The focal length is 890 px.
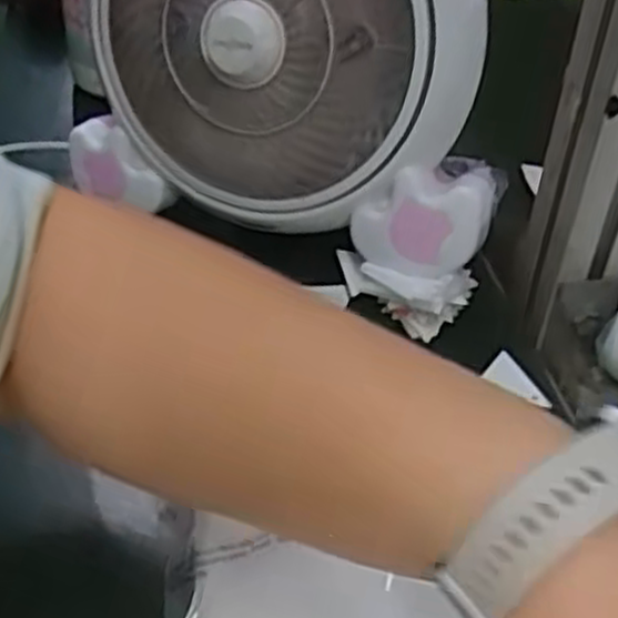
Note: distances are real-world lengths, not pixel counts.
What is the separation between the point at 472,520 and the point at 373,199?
265 mm

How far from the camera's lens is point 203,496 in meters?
0.288

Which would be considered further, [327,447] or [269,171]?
[269,171]

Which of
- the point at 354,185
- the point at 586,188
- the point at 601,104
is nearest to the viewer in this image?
the point at 601,104

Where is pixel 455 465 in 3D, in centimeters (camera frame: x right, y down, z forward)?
(3.7, 3.9, 23.1)

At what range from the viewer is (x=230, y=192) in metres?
0.499

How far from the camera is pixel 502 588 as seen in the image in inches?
8.75

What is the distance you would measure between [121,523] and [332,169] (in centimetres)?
20.6

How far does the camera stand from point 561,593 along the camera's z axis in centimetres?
21.3

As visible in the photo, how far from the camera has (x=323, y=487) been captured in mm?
251

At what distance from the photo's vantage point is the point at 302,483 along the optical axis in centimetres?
25.5

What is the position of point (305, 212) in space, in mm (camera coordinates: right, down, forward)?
(-2, -54, 489)

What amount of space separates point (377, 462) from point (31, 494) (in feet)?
0.759

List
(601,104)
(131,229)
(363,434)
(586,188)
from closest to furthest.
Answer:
1. (363,434)
2. (131,229)
3. (601,104)
4. (586,188)

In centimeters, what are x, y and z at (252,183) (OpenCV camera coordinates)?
(-3.2, -7.0, 48.8)

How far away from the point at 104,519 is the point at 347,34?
10.51 inches

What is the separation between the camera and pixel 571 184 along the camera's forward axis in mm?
436

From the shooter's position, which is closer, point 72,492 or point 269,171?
point 72,492

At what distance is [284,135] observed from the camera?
462 millimetres

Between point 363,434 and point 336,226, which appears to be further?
point 336,226

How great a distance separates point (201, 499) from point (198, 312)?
65mm

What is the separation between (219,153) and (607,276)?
0.691ft

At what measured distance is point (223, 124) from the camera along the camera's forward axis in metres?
0.470
